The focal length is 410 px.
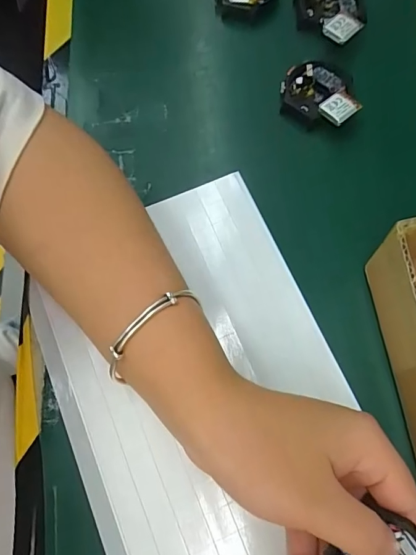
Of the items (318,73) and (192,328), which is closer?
(192,328)

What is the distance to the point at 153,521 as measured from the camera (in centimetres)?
23.7

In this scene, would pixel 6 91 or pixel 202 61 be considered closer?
pixel 6 91

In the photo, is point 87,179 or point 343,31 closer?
point 87,179

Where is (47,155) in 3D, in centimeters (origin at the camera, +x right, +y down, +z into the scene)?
(-8.4, -6.3, 22.4)

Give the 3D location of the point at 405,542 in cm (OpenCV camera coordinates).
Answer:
(9.1, 12.2, 17.9)

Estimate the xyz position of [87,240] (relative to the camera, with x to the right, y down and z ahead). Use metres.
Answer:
(-0.062, -0.019, 0.220)

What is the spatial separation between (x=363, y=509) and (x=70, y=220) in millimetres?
196

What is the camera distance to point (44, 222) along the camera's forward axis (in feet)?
0.710

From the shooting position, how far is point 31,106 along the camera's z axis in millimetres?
227

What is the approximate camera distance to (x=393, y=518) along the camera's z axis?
0.185m

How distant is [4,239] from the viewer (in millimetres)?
232

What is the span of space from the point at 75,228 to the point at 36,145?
0.048 meters

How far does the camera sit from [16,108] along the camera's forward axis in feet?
0.729

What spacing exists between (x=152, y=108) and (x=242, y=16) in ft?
0.355

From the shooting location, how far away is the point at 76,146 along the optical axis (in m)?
0.234

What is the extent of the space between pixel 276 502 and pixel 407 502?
0.214 feet

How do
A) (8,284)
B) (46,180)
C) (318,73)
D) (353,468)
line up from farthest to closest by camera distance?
(8,284) → (318,73) → (46,180) → (353,468)

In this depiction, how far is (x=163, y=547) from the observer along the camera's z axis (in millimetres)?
230

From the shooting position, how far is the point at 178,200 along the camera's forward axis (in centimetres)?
29.7

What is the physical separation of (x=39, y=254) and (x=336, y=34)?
262mm

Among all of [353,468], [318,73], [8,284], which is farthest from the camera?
[8,284]
